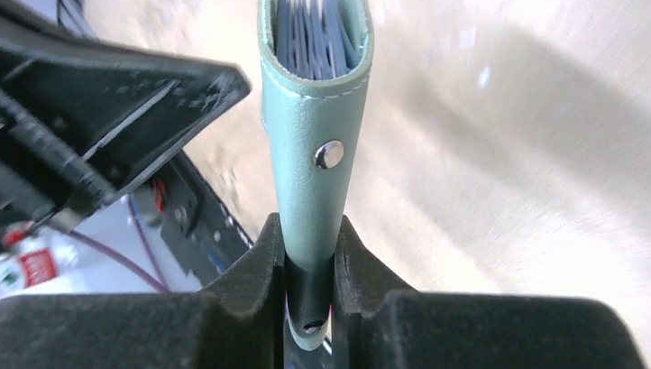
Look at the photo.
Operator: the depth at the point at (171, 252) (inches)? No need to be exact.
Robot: 18 inches
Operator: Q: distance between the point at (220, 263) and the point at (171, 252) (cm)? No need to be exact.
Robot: 10 centimeters
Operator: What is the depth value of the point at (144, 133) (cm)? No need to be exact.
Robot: 18 centimeters
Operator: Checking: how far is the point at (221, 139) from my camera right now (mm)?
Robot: 357 millimeters
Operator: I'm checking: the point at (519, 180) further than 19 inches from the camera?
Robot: No
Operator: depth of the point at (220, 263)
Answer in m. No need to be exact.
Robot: 0.40 meters
